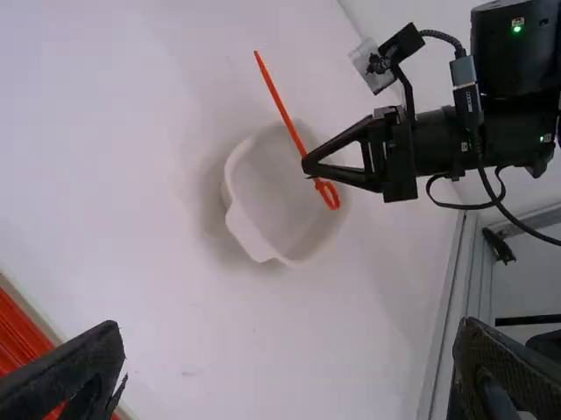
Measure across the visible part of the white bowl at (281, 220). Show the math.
Actual size ≈ 14.4 cm
Opposite edges: (232, 153), (322, 247)
Apparent size = √((322 - 232)² + (247 - 153)²) = 130 px
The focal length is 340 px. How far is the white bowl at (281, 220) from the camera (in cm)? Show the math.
Depth = focal length · actual size / apparent size = 340 · 14.4 / 130 = 37.7 cm
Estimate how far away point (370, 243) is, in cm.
52.7
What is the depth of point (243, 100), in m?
0.440
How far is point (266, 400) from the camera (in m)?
0.310
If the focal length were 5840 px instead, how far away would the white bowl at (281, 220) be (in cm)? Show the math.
Depth = focal length · actual size / apparent size = 5840 · 14.4 / 130 = 646.9 cm
